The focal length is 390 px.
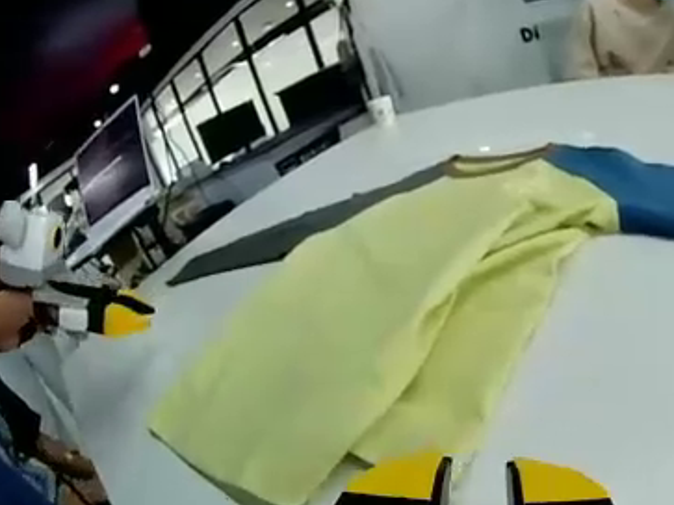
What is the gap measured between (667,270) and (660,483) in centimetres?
17.7

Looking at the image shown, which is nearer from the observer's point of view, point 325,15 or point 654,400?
point 654,400

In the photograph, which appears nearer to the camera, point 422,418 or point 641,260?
point 422,418

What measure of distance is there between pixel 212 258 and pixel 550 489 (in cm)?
47.8

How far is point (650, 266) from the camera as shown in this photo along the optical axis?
0.224 meters

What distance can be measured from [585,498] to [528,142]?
0.568m

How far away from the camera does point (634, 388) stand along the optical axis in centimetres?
15.4

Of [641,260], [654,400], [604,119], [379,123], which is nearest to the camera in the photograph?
[654,400]

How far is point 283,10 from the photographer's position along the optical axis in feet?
8.007

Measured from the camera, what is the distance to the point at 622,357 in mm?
174

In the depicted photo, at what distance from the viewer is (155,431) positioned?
0.828 feet

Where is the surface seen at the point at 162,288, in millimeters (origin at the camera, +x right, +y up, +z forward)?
(-234, -42, 483)

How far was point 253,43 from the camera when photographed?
2.589 metres

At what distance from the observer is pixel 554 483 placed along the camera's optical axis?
7.2 cm

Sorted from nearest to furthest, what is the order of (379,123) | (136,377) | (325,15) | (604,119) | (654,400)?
1. (654,400)
2. (136,377)
3. (604,119)
4. (379,123)
5. (325,15)

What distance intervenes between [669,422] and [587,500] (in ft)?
0.418

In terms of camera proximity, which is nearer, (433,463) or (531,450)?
(433,463)

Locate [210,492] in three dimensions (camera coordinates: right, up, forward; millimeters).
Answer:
(-87, -137, 197)

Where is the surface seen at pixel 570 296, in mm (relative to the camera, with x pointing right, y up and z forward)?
(158, -29, 232)

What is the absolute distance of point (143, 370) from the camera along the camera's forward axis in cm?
33.3

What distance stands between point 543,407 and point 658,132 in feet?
1.841

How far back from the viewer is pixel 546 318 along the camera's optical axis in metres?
0.225

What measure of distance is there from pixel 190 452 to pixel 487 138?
0.595m
